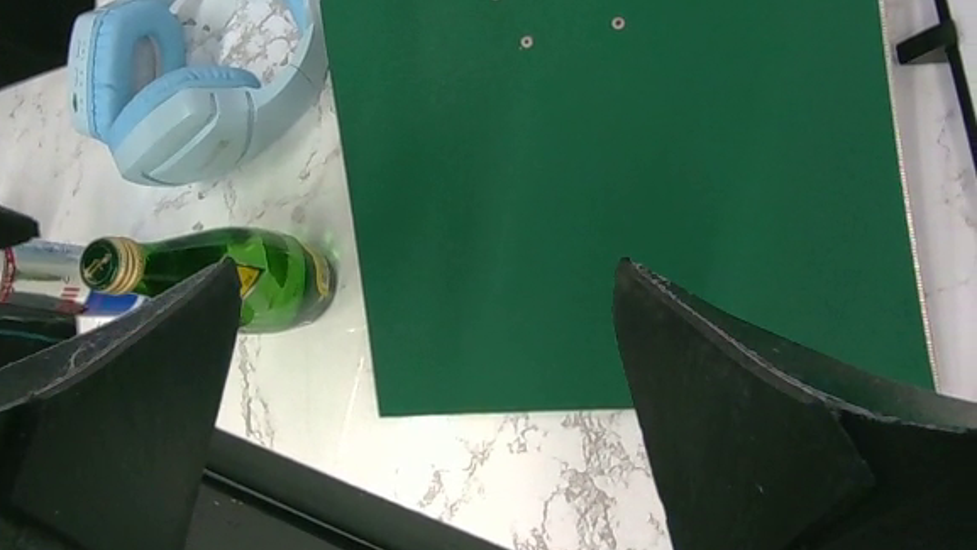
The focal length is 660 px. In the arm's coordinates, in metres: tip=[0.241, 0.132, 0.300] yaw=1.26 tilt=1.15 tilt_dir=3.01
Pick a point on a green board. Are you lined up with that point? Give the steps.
Green board: pixel (639, 153)
Going straight down, the gripper lands at: (592, 325)
Error right in the picture ≈ 0.036 m
Error up in the picture ≈ 0.094 m
Picture right, in the arm's axes = (cos(yaw), sin(yaw)) = (cos(1.26), sin(1.26)) = (0.306, 0.952)
Picture up, in the arm's axes = (-sin(yaw), cos(yaw)) = (-0.952, 0.306)
Move = error right · picture right + error up · picture up = 0.036 · (0.306, 0.952) + 0.094 · (-0.952, 0.306) = (-0.078, 0.063) m
New position = tip + move = (0.241, 0.132) + (-0.078, 0.063) = (0.163, 0.195) m
Distance to move = √((-0.078)² + 0.063²) = 0.100 m
Lined up (within 0.02 m)? 0.100 ≥ 0.02, so no
